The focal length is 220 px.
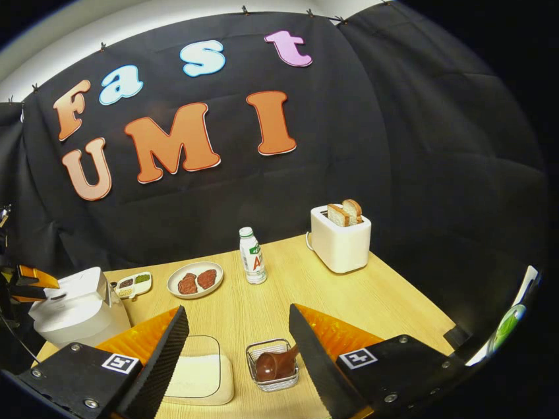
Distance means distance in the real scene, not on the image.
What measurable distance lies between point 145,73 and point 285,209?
3.156ft

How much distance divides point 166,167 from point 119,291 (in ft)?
2.005

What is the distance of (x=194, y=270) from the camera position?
0.716 meters

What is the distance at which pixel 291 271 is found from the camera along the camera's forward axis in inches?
25.94

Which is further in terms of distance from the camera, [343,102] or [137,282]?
[343,102]

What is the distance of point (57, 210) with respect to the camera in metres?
0.568

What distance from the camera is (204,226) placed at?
0.888 meters

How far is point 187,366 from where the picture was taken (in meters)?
0.304

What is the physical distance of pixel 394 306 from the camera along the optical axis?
413 mm

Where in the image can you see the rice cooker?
(76, 306)

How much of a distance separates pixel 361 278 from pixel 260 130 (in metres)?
0.712

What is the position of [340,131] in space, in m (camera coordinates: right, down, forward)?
(0.293, -0.397, 0.886)

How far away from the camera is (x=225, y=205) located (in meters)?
0.880

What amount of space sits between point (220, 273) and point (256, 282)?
146mm

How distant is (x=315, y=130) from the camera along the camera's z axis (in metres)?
0.857

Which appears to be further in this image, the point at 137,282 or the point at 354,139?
the point at 354,139

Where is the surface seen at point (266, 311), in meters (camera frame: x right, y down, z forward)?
(-0.021, 0.296, 0.487)
